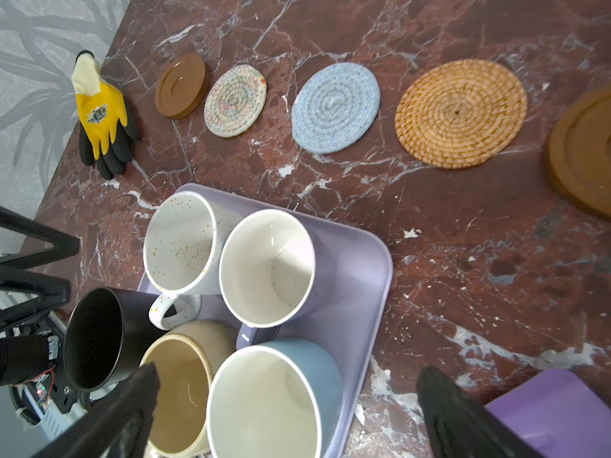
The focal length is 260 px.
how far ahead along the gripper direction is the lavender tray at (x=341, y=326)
0.125 m
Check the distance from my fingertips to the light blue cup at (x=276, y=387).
0.174 m
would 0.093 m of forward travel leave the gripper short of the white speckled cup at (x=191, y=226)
yes
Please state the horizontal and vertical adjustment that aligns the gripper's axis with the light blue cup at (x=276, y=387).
left 0.004 m; down 0.146 m
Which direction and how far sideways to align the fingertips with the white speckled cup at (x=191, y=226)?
left 0.101 m
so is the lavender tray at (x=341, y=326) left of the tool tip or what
no
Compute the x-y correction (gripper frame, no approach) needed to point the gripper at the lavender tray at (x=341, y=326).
right 0.058 m; down 0.108 m
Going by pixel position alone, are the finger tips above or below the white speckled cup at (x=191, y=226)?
below
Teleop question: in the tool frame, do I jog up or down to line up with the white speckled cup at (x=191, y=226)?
down
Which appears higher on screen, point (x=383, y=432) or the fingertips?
the fingertips
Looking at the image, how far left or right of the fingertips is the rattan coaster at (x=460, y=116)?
right 0.172 m
